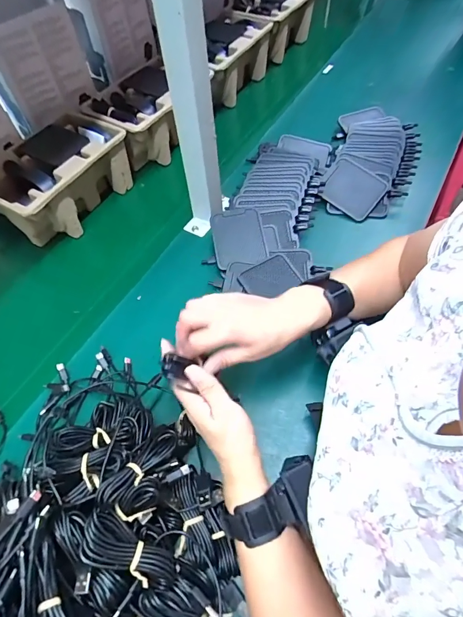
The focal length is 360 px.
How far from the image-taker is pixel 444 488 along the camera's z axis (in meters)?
0.199

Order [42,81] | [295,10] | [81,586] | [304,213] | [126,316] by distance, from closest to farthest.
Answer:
[81,586], [126,316], [304,213], [42,81], [295,10]

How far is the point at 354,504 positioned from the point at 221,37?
869 mm

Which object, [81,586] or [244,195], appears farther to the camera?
[244,195]

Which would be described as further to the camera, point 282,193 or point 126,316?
point 282,193

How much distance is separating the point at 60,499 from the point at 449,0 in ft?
5.204

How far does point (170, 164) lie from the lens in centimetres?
71.6

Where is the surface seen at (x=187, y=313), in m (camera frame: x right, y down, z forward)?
(-0.045, 0.006, 0.375)

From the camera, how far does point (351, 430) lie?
0.914 feet

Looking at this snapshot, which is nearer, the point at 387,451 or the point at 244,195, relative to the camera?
the point at 387,451

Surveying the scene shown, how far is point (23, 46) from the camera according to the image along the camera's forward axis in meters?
0.588

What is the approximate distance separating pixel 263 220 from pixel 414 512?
1.473ft

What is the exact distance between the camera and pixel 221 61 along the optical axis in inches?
27.51

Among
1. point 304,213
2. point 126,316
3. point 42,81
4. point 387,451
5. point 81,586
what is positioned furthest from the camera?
point 42,81

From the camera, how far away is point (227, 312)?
375 mm

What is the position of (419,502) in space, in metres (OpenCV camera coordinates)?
(0.107, 0.110, 0.206)

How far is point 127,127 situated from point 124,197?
120 millimetres

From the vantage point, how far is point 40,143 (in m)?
0.595

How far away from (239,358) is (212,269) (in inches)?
8.35

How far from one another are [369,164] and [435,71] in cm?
44.9

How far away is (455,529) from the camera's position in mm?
181

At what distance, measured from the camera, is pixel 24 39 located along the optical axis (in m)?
0.587

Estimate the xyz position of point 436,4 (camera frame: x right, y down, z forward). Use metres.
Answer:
(0.616, -0.913, 1.089)
